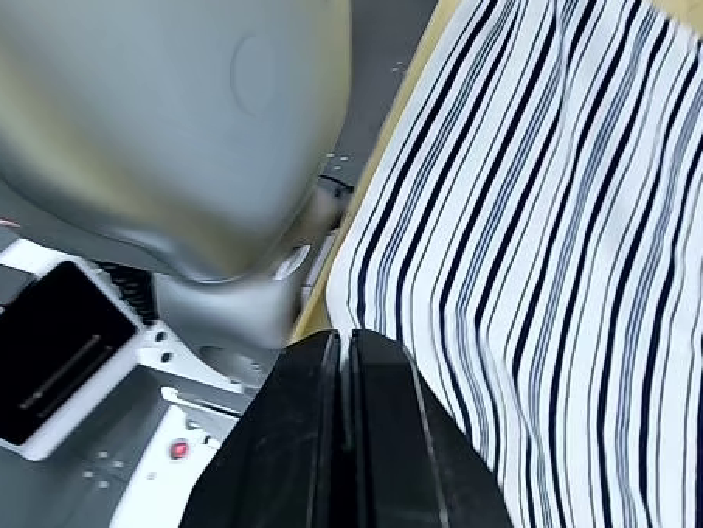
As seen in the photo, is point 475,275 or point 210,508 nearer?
point 210,508

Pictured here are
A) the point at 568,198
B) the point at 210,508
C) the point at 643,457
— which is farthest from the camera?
the point at 568,198

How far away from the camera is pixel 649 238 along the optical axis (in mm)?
218

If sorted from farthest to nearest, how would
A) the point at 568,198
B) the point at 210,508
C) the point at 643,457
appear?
1. the point at 568,198
2. the point at 643,457
3. the point at 210,508

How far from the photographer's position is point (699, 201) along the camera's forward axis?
0.229 metres

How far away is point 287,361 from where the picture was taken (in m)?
0.075

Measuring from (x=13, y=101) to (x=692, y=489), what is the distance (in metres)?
0.251

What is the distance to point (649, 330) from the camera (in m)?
0.196

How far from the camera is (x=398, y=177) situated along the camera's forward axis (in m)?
0.214

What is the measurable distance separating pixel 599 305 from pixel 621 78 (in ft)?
0.487

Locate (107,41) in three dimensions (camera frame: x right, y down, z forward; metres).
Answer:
(-0.055, -0.050, 0.112)

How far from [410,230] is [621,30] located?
20.1 centimetres

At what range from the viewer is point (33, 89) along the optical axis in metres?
0.103

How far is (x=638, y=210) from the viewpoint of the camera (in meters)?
0.226

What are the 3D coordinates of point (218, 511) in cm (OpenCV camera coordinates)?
(-1.6, 3.0, 5.4)

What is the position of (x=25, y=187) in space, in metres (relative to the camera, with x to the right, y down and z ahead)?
(-0.075, -0.017, 0.112)

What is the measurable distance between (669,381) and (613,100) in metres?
0.158

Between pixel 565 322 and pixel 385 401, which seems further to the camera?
pixel 565 322

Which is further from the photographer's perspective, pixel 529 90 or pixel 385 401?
pixel 529 90

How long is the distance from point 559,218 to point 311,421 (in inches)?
7.66

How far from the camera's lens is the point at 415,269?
0.197 m

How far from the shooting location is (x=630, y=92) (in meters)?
0.270

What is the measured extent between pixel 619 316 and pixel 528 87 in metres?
0.131
